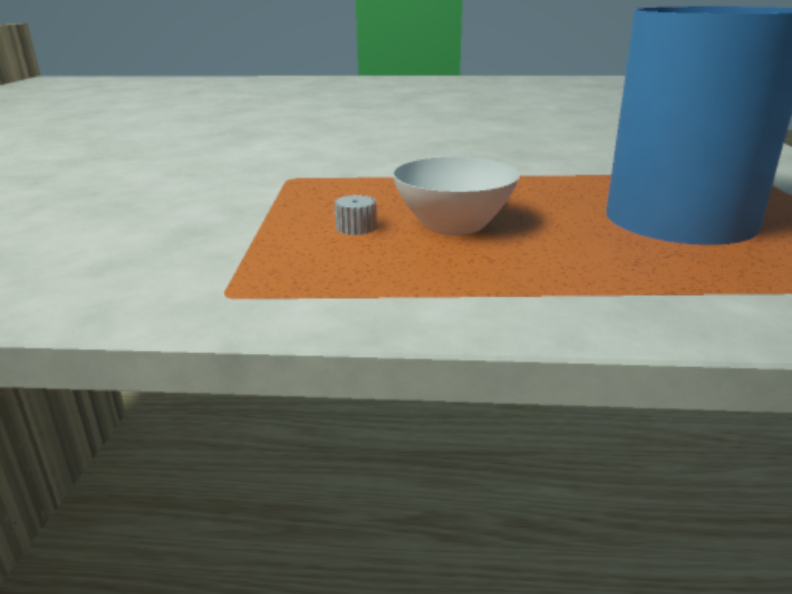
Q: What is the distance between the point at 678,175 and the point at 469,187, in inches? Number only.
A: 6.1
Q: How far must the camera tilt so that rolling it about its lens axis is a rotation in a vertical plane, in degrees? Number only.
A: 27
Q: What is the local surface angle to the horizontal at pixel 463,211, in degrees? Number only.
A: 61
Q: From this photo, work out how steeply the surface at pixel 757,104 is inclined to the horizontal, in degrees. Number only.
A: 90
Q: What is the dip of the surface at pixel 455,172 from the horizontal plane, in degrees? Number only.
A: 65
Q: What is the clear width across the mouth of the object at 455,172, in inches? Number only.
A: 3.7
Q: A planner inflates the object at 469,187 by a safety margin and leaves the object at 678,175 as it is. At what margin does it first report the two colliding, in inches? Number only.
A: 3.0
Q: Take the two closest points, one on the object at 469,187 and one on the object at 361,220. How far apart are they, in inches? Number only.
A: 0.7
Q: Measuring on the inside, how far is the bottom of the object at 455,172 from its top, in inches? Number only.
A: 1.5
